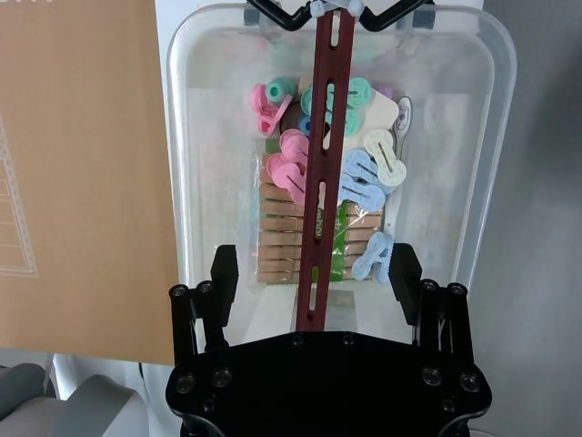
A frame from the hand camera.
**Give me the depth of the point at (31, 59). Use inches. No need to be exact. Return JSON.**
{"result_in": 16}

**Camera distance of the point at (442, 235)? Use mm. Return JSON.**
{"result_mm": 372}

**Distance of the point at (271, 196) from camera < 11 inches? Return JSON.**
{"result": false}

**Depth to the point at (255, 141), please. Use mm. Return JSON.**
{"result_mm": 359}

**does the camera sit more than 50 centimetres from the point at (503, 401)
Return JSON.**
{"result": true}

